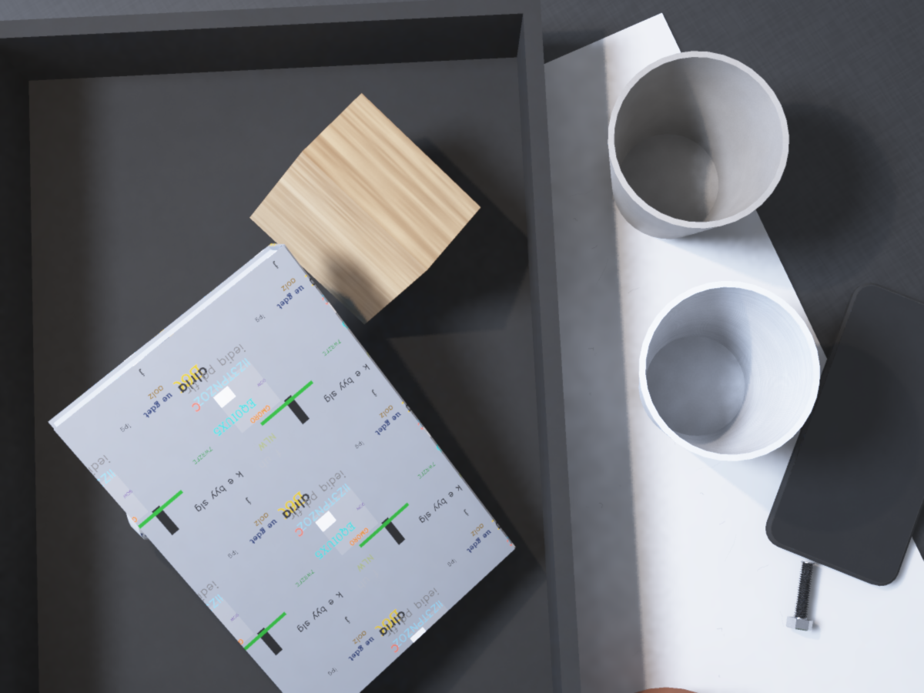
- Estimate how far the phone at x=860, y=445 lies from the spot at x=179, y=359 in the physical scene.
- 37.6 cm.
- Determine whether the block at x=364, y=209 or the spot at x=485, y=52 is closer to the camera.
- The block at x=364, y=209.
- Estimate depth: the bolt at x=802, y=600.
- 74.2 cm.
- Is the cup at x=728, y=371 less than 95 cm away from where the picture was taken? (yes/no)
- Yes.
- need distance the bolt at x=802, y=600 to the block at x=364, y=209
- 32.2 cm.
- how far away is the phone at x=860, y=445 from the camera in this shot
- 75.1 cm.
